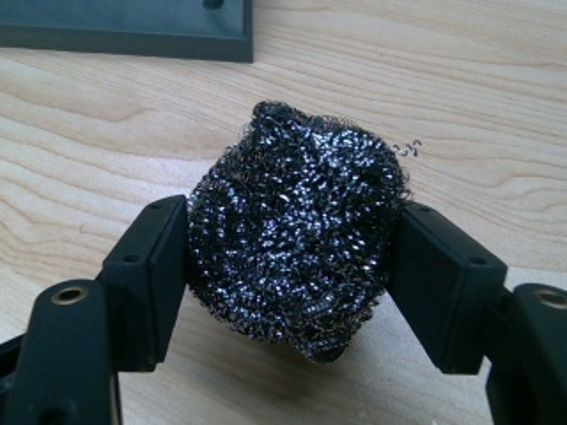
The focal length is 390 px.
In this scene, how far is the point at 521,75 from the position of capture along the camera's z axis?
0.599 feet

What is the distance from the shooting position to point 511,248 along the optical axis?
14.1 centimetres

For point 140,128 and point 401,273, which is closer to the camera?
point 401,273

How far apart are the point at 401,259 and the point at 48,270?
11.7 centimetres

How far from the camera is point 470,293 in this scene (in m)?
0.07

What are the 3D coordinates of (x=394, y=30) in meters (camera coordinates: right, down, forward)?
(0.054, -0.090, 0.195)

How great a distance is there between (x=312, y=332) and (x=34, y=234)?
0.368 feet

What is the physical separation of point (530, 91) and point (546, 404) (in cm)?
16.4

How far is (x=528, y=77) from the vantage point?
182 millimetres

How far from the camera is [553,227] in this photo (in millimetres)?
146

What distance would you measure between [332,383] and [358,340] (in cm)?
1.6

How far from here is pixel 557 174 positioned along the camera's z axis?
0.16 m

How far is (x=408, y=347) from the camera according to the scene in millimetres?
123

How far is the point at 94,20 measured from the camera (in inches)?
6.81

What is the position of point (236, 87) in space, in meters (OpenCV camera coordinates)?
(-0.022, -0.057, 0.173)

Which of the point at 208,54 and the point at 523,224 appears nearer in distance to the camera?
the point at 523,224

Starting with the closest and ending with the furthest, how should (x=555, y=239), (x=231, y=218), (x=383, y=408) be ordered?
1. (x=231, y=218)
2. (x=383, y=408)
3. (x=555, y=239)
